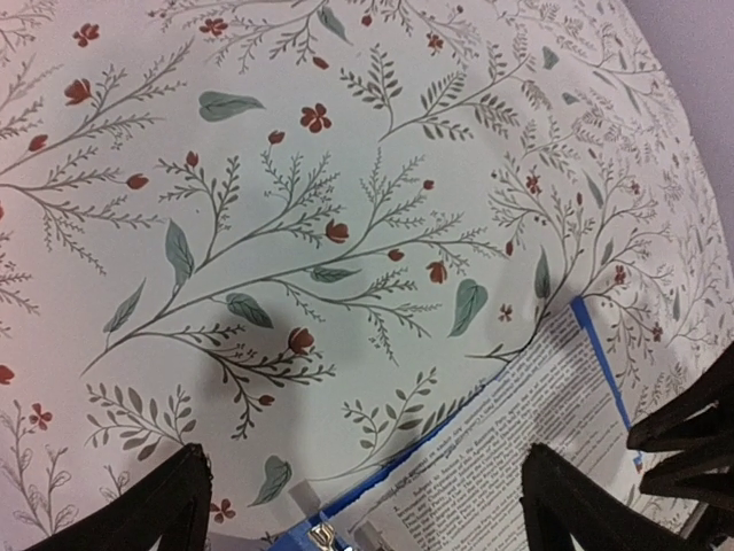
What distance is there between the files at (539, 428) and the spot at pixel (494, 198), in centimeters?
~14.1 cm
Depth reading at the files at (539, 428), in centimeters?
~20.6 cm
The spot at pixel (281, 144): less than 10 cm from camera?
nope
